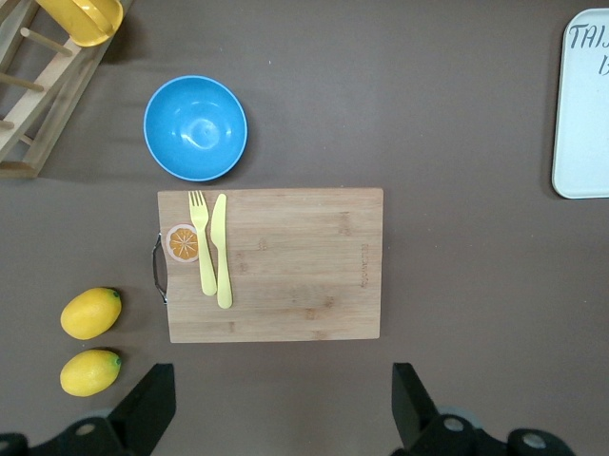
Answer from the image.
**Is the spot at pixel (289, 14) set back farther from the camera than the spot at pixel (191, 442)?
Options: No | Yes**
No

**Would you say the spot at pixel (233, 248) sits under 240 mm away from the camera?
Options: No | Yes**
No

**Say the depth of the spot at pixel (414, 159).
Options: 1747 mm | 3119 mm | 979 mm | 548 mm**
548 mm

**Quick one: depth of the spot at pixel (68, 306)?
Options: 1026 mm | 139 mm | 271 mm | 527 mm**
527 mm

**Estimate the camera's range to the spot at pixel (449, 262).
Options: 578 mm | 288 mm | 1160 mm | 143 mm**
578 mm

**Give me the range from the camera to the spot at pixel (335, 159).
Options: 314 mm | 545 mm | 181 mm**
545 mm

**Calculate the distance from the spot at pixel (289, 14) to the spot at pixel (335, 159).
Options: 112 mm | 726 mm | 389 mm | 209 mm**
209 mm

